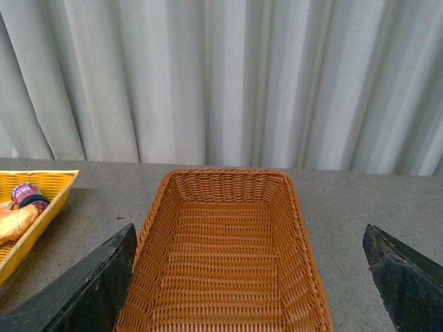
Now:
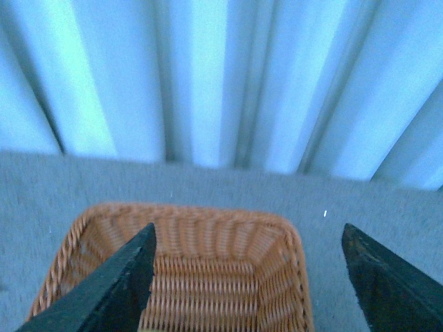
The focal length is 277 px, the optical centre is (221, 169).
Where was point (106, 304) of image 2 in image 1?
on the gripper
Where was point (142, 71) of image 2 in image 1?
[198, 102]
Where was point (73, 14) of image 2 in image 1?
[168, 74]
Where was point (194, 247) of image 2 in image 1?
[230, 194]
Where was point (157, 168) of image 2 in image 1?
[201, 167]
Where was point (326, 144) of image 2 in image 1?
[309, 148]
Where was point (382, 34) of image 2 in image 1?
[326, 77]
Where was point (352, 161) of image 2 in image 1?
[327, 157]
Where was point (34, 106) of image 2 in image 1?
[132, 127]
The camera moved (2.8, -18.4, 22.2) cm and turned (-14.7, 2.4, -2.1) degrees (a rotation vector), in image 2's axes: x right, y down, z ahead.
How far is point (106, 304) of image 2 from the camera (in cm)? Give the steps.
In image 1: it moves with the camera, so can't triangulate
Estimated depth ≈ 7.0 cm
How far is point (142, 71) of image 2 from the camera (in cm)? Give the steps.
In image 1: (198, 102)
Lens distortion: small
Corrected for the turn = (198, 102) rotated by (14.7, -2.4, 2.1) degrees = (187, 18)
Shift in y = 18 - 71 = -53 px
Pixels from centre = 18 - 169 = -151 px
Depth = (focal length · move down - pixels from centre · move ahead) / shift = (277 · (-18.4) - (-151) · 22.2) / (-53) = (-5096.8 - (-3352.2)) / (-53) = -1744.6 / (-53) = 32.9 cm
